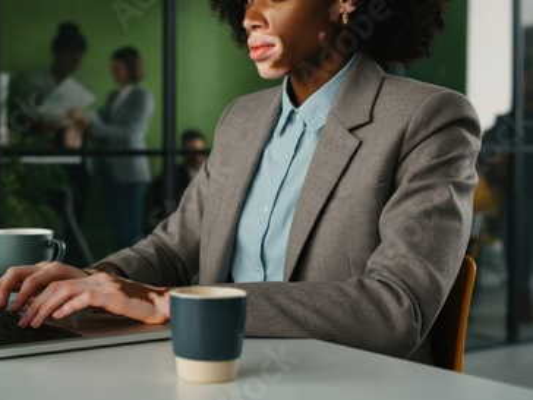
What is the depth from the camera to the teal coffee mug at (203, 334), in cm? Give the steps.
Opposite edges: (208, 286), (208, 383)
Real size across the view: about 10.3 cm
Size in the image = 383 - 286 = 97 px
Focal length: about 980 px
Depth = focal length * real size / size in the image = 980 * 10.3 / 97 = 104.1 cm
